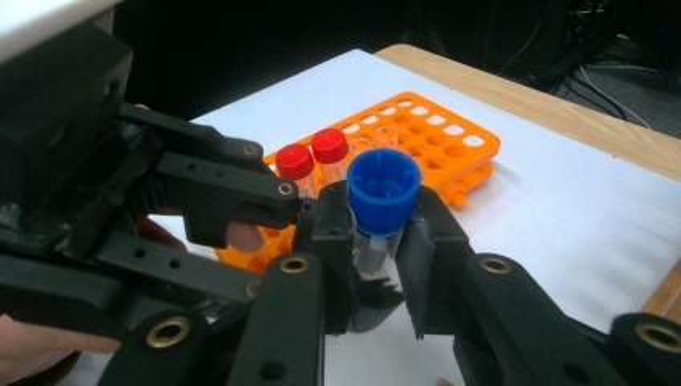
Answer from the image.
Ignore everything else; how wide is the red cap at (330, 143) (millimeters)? I'd say 19 millimeters.
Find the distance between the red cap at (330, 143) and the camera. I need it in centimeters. 19.8 centimeters.
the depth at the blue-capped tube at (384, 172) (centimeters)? Its depth is about 7.5 centimeters.
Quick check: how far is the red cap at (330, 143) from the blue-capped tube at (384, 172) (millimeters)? Roughly 127 millimeters.
